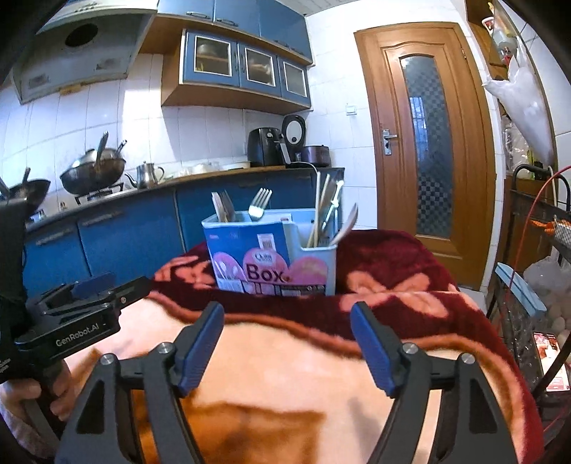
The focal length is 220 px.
Between pixel (308, 129) and pixel (121, 329), the nearer to the camera turns out to be pixel (121, 329).
In this photo, of pixel (181, 180) and pixel (314, 192), the more distant one is pixel (314, 192).
Pixel (240, 306) has a depth from the camera of 28.4 centimetres.
In terms of distance to the camera, between pixel (126, 320) and pixel (264, 385) the larger belongs to pixel (126, 320).
Pixel (240, 306) and pixel (308, 129) sit about 171.0 centimetres from each other.
Between pixel (264, 385) and pixel (121, 329), the distance is 22.4 centimetres.
